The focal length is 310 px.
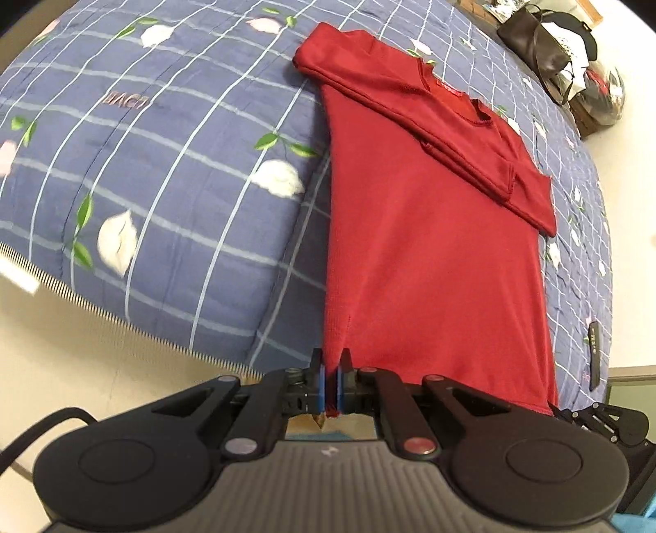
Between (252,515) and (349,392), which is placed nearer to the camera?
(252,515)

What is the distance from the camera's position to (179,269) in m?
0.237

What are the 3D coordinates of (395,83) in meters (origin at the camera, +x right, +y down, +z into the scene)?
(0.081, -0.256, 0.319)

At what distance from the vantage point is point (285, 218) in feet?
0.911

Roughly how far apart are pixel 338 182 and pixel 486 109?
0.421 metres

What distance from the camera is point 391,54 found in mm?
374

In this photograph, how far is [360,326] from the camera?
0.220m

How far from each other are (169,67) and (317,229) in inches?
10.47

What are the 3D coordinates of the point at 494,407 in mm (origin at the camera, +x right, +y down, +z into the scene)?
(48, 36, 75)

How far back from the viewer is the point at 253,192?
266mm

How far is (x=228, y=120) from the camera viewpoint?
26.5 centimetres

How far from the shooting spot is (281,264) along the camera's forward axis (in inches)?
10.68

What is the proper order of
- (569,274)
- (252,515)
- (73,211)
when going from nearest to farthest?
(252,515), (73,211), (569,274)

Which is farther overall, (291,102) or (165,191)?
(291,102)

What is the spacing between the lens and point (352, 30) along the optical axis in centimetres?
38.0

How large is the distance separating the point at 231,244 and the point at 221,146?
3.92 inches

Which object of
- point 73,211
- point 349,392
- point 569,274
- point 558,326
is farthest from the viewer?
point 569,274

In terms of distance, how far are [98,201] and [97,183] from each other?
18 mm

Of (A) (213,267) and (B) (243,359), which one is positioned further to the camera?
(B) (243,359)

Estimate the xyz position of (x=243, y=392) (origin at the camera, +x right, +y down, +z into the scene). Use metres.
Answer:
(-0.028, 0.034, 0.089)

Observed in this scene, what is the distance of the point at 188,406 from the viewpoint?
0.258 feet

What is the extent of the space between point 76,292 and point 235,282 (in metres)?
0.165

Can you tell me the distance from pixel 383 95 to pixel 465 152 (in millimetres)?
127
